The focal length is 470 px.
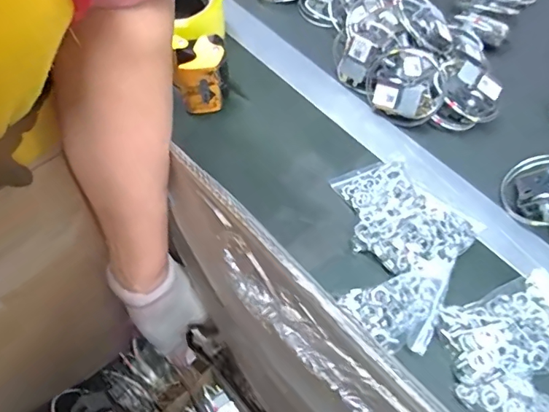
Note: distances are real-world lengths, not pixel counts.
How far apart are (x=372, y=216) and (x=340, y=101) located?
6.60 inches

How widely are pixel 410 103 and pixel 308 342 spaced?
1.000 feet

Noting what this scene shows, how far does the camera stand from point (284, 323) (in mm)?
283

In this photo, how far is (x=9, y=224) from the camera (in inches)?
12.73

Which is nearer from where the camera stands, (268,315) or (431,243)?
(268,315)

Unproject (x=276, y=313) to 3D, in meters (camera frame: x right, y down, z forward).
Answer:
(0.001, 0.066, 0.287)

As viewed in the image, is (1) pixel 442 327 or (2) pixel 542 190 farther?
(2) pixel 542 190

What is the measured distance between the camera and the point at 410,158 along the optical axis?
0.48 metres

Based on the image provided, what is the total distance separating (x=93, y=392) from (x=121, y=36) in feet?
1.18

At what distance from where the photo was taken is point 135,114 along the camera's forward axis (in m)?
0.29

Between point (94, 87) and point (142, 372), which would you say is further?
point (142, 372)

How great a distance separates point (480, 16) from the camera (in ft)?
1.89

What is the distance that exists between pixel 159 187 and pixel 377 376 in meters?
0.19

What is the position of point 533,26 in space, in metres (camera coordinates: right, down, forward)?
(0.347, -0.241, 0.631)

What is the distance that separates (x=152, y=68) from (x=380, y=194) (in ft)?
0.80

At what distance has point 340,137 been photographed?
49.2cm

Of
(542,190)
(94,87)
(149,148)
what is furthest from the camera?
(542,190)

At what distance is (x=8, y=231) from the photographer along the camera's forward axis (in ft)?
1.06

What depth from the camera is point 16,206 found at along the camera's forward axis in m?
0.32

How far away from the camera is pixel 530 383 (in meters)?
0.36

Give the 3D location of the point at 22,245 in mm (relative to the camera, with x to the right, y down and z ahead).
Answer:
(-181, 28, 329)

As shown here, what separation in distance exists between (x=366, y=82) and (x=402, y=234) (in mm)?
190

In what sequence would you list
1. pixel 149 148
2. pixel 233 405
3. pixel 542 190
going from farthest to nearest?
pixel 233 405 → pixel 542 190 → pixel 149 148
